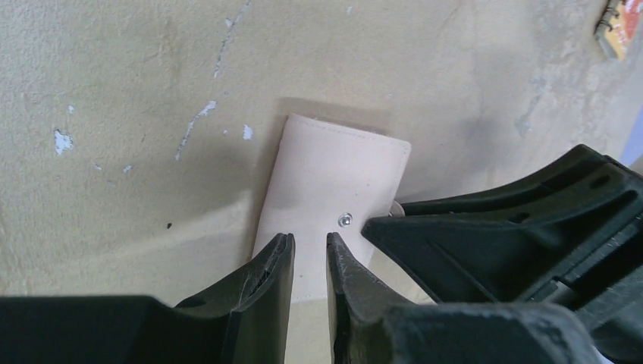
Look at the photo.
Query: I want to know how far point (x=309, y=38) is from the camera. [cm]
Result: 15.7
Query: Of point (x=41, y=164) and point (x=53, y=316), which one is farther from the camera?
Result: point (x=41, y=164)
Query: For this image, determine the depth of point (x=429, y=227). [cm]
Result: 17.1
Query: Next: point (x=282, y=268) or point (x=465, y=136), which is closer to the camera?
Result: point (x=282, y=268)
Query: What's the distance from my viewpoint to point (x=435, y=189) (cm)?
Result: 26.0
